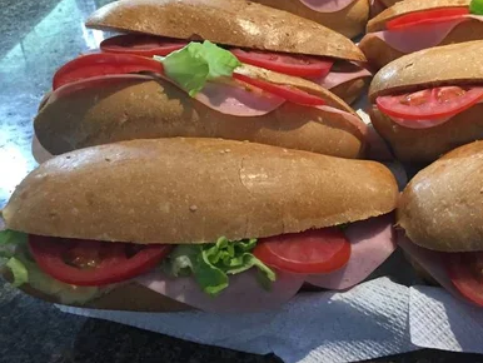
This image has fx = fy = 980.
Operator: Longest side of the red tomato slice at column 94, row 259 — how long?
A) 6.7 cm
B) 10.5 cm
Robot: A)
